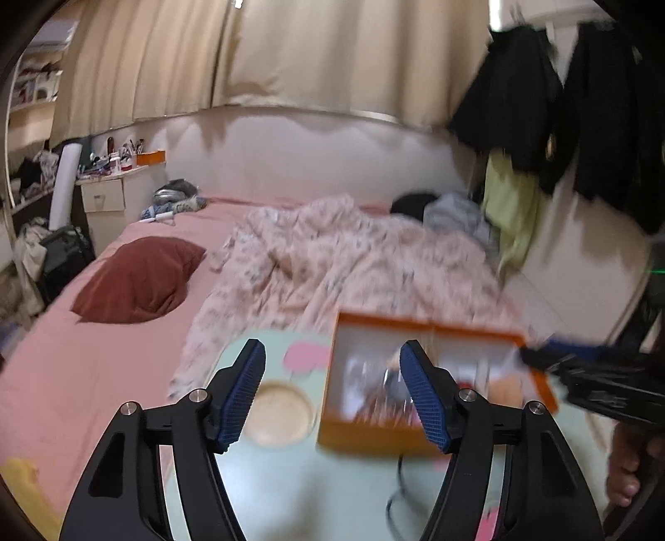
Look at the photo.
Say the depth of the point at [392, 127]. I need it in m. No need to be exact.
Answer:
About 1.17 m from the camera.
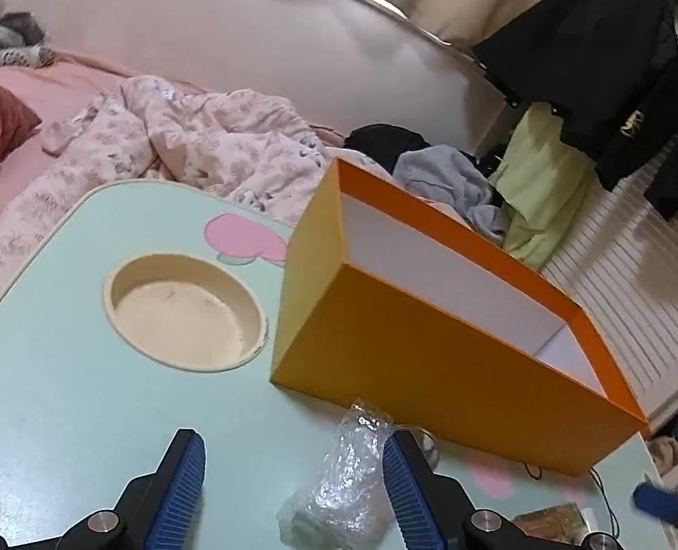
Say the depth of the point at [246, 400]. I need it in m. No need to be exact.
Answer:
About 0.16 m from the camera.
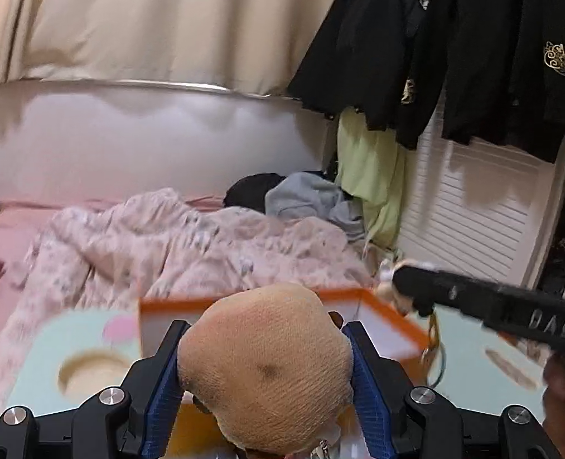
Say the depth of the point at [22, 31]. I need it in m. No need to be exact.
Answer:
About 0.93 m from the camera.
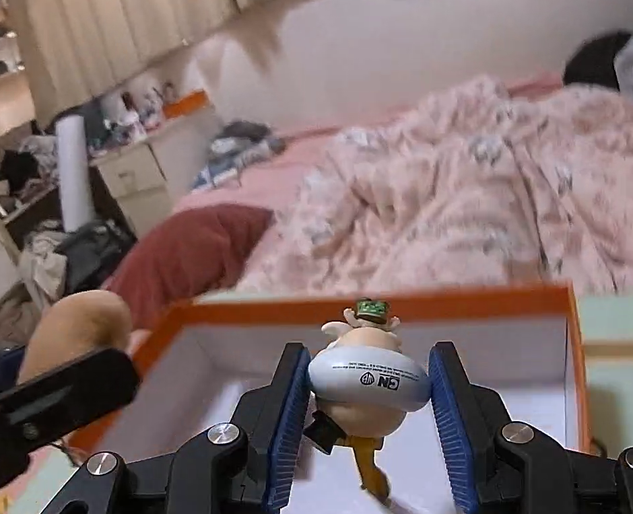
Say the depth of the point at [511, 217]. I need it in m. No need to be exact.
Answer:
About 0.53 m from the camera.
